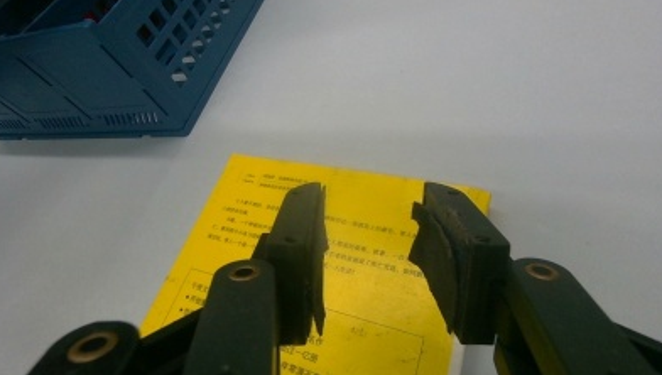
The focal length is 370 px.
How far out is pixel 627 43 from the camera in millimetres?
203

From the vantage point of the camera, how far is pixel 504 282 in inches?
2.79

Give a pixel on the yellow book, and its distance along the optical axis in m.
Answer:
(235,239), 0.188 m

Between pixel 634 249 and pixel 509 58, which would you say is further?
pixel 509 58

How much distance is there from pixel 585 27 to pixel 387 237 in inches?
7.24

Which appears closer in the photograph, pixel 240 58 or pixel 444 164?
pixel 444 164

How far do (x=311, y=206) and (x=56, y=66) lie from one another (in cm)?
25.6

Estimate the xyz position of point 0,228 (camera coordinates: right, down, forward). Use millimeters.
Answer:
(-259, 32, 292)

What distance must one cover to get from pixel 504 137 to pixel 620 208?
62 millimetres

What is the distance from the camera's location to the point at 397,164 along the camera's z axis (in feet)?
0.68

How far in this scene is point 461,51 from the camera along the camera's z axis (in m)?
0.24

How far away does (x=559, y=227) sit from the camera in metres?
0.16

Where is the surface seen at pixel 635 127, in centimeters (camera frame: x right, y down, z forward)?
(14.9, -2.9, 17.5)

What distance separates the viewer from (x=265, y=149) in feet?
0.81

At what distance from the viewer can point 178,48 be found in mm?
270

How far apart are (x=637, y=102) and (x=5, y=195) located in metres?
0.46

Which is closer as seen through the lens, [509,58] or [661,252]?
[661,252]

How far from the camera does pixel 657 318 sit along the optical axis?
0.436ft
